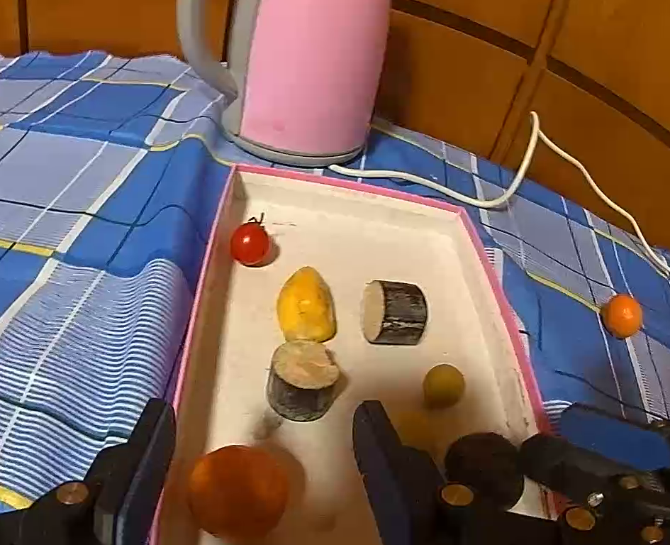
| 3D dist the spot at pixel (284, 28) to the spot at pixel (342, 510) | 0.325 m. |
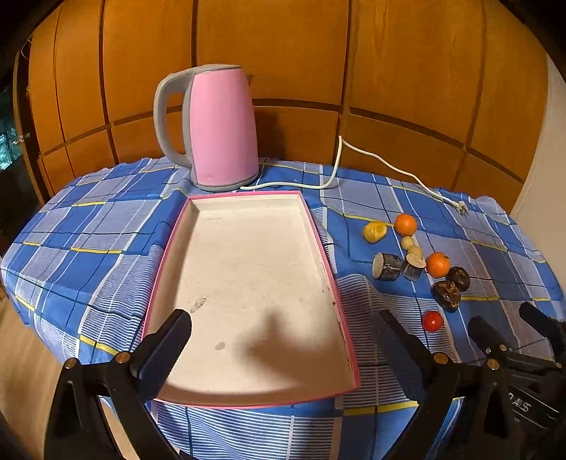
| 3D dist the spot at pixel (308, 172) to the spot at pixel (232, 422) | 0.479 m. |
